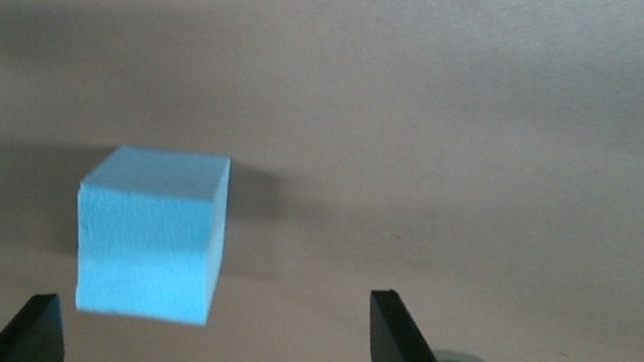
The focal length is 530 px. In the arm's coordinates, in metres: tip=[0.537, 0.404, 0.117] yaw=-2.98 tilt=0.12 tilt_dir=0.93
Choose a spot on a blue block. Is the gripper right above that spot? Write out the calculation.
Blue block: pixel (153, 205)
Where the gripper would land: (248, 181)
Offset right in the picture ≈ -0.031 m
Offset up in the picture ≈ 0.014 m (measured parallel to the ground, though from here the point appears below the landing spot)
Picture right, in the arm's axes = (cos(yaw), sin(yaw)) = (cos(-2.98), sin(-2.98)) = (-0.987, -0.161)
Picture up, in the arm's axes = (-sin(yaw), cos(yaw)) = (0.161, -0.987)
Move = offset right × picture right + offset up × picture up = -0.031 × (-0.987, -0.161) + 0.014 × (0.161, -0.987) = (0.033, -0.009) m
Goal = tip + move = (0.537, 0.404) + (0.033, -0.009) = (0.570, 0.395) m
Length of the move = √(0.033² + (-0.009)²) = 0.034 m
Lined up (within 0.02 m)? 0.034 ≥ 0.02, so no
